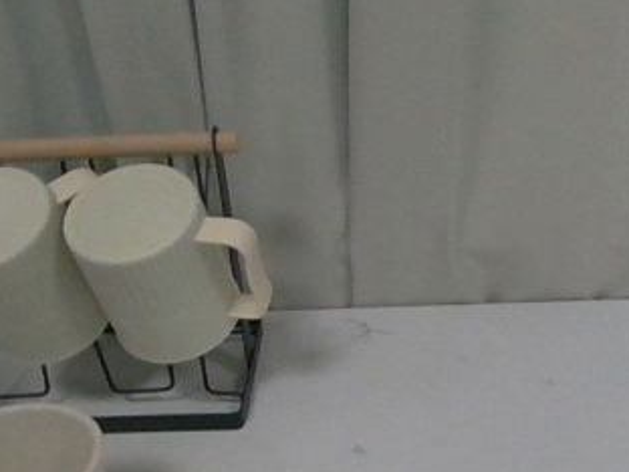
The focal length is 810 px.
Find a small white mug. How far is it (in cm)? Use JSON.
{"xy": [144, 241], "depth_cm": 42.5}
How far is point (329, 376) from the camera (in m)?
0.57
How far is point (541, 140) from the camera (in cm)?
56.0
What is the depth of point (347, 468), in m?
0.49
